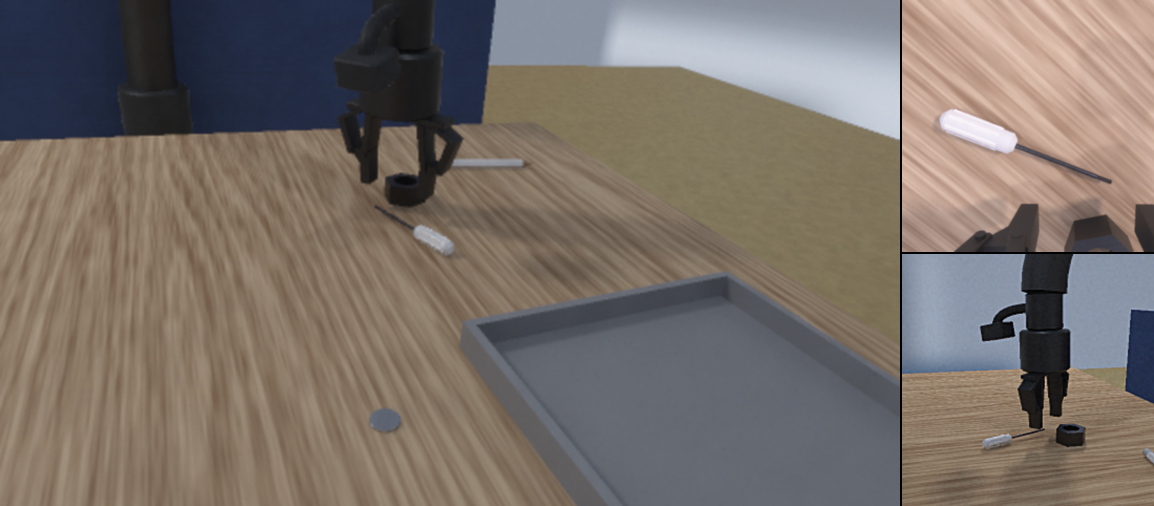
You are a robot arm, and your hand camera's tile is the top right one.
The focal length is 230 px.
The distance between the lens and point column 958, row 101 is 14.8 cm.
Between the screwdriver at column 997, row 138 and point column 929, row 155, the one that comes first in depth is the screwdriver at column 997, row 138.
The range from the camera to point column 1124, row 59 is 12.7 cm.
